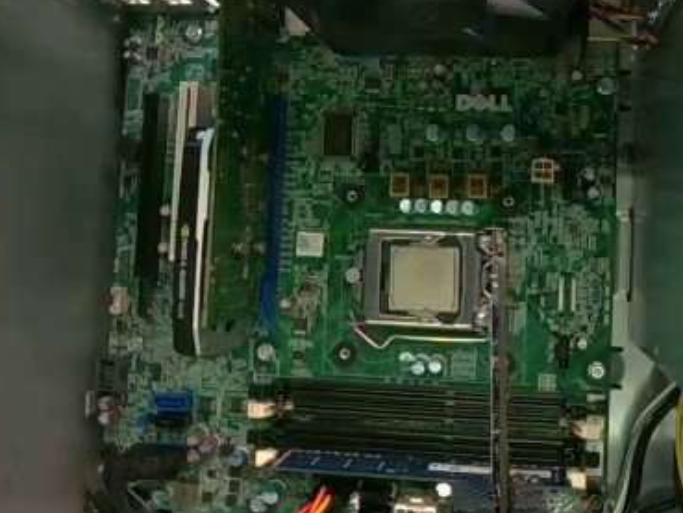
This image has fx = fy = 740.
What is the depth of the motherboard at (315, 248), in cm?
36.0
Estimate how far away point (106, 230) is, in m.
0.359
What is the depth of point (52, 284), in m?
0.322
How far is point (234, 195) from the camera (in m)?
0.302
